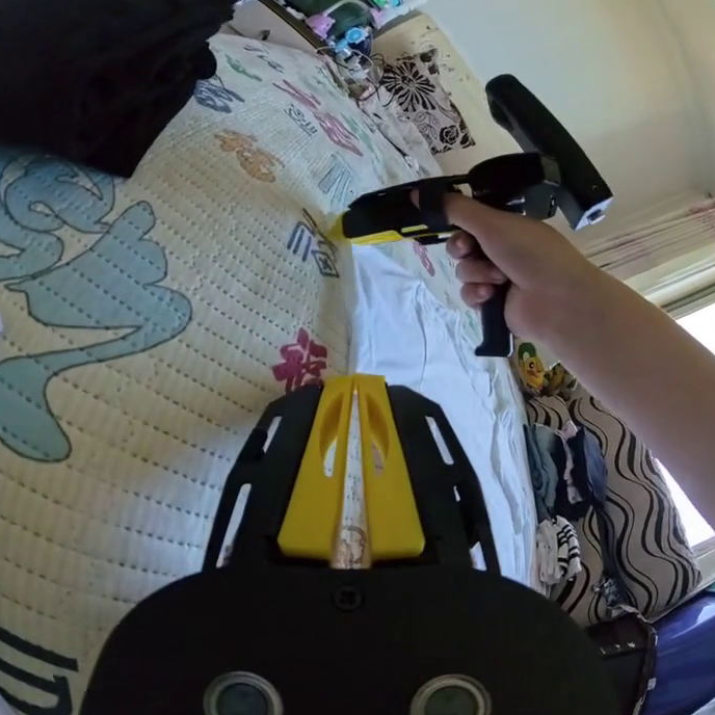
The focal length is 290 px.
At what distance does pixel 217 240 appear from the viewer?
147mm

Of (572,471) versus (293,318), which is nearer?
(293,318)

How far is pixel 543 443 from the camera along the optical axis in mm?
822

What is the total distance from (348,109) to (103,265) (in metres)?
0.816

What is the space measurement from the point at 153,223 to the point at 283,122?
248mm

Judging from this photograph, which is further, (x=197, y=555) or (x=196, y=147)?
(x=196, y=147)

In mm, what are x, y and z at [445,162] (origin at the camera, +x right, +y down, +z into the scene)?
(506, -1126, 1431)

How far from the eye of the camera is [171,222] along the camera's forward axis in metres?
0.126

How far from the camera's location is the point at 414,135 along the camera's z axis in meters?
1.080

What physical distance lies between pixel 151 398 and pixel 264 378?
5.9 cm

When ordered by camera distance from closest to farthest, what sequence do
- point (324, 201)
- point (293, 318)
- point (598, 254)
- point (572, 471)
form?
point (293, 318), point (324, 201), point (572, 471), point (598, 254)

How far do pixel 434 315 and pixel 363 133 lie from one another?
534mm

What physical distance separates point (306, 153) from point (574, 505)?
111.5cm

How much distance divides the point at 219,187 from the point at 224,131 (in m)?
0.077

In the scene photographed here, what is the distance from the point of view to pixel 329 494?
71 millimetres

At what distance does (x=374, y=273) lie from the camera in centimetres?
29.1

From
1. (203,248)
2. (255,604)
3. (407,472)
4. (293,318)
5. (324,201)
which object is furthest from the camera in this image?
(324,201)

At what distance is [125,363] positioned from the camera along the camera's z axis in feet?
0.301

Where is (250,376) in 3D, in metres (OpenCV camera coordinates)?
(-0.053, 0.009, 0.139)

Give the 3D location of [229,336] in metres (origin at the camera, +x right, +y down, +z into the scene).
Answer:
(-0.063, -0.011, 0.136)

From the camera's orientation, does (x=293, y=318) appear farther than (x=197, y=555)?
Yes

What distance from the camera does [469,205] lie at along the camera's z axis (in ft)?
0.512

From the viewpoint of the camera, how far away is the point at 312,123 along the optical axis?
33.4cm
